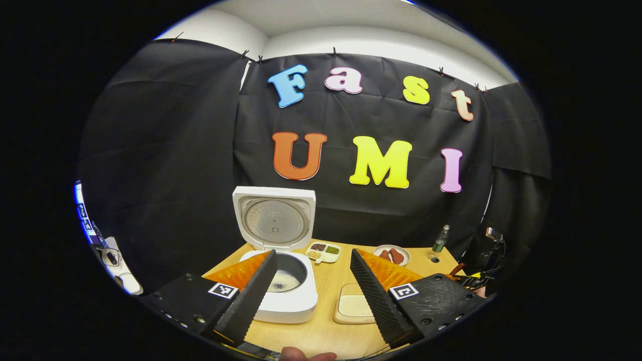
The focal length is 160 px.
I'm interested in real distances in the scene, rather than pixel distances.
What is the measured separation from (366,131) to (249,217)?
2.357 ft

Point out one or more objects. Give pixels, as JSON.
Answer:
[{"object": "wooden table", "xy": [326, 330]}]

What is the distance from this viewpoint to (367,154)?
80.7 cm

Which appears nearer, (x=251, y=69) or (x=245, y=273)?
(x=245, y=273)

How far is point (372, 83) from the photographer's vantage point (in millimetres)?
713

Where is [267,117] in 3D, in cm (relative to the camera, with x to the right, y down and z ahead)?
(-31.6, -44.0, 84.7)

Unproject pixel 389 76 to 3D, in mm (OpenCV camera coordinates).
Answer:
(408, -701, 674)

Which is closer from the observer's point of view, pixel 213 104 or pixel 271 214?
pixel 271 214

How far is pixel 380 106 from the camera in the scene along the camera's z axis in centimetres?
73.5

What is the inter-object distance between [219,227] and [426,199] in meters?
1.212

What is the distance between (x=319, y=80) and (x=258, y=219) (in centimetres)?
89.1

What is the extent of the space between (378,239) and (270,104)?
1.122 m

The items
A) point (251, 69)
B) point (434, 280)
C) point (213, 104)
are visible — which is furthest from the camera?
point (251, 69)

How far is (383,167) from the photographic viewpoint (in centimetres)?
79.8

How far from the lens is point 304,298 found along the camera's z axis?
0.277 meters

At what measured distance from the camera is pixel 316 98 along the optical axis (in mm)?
794

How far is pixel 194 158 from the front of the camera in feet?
2.040

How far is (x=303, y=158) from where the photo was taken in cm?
86.3
